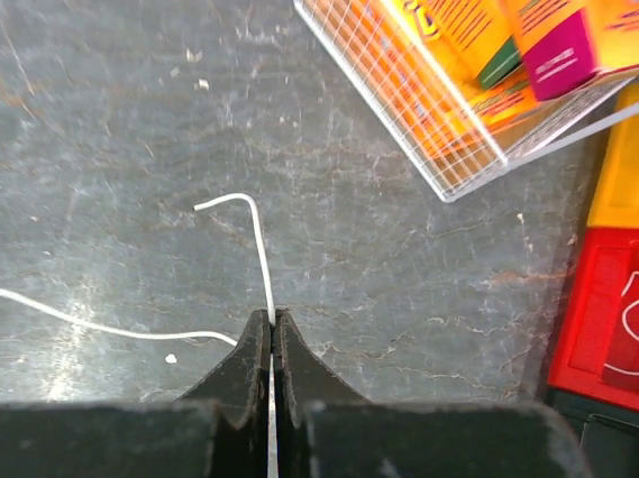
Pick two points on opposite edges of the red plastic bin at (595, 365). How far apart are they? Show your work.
Physical size ≈ 12.1 cm
Opposite edges: (593, 229), (593, 397)
Size in the image = 397 - 229 = 168 px
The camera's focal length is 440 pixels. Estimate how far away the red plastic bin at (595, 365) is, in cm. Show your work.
Depth = focal length × physical size / size in the image = 440 × 12.1 / 168 = 31.7 cm
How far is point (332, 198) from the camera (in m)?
0.328
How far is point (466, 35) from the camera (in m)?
0.275
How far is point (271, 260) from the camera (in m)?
0.317
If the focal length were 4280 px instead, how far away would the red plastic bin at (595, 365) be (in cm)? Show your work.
Depth = focal length × physical size / size in the image = 4280 × 12.1 / 168 = 308.3 cm
